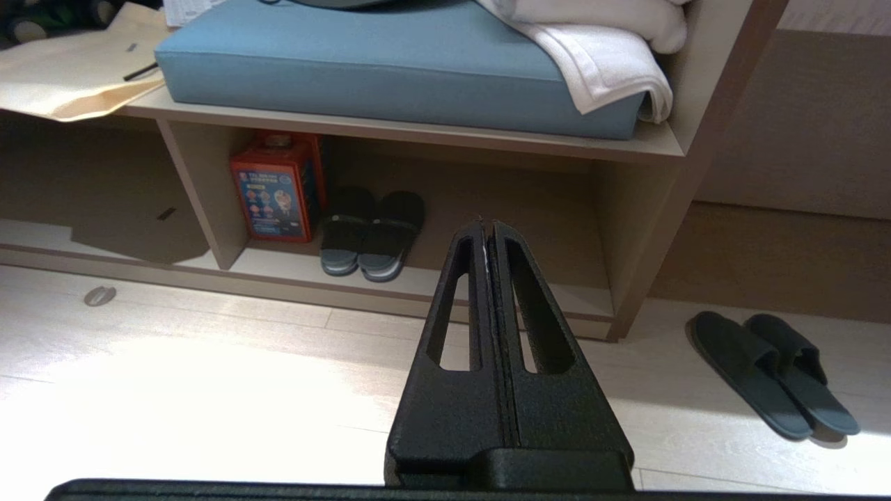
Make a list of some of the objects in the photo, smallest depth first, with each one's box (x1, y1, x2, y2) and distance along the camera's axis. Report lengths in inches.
white towel: [478, 0, 673, 123]; 23.8 in
blue cushion: [156, 0, 643, 139]; 25.0 in
beige bag: [0, 3, 168, 122]; 28.5 in
dark gray slipper: [688, 312, 812, 440]; 32.5 in
dark gray slipper: [745, 314, 860, 435]; 33.1 in
red box: [230, 132, 321, 243]; 35.6 in
dark gray slipper: [358, 191, 425, 282]; 40.3 in
dark gray slipper: [320, 187, 375, 276]; 40.5 in

